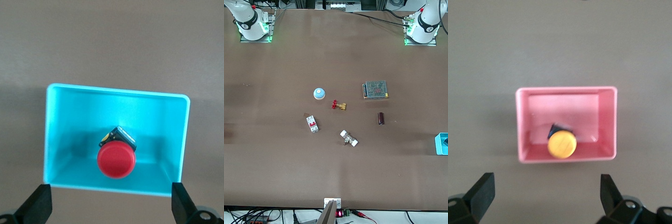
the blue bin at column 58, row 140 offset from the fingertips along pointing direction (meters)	0.073
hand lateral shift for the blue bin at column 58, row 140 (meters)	left 0.067
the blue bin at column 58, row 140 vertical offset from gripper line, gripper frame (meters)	up 0.021
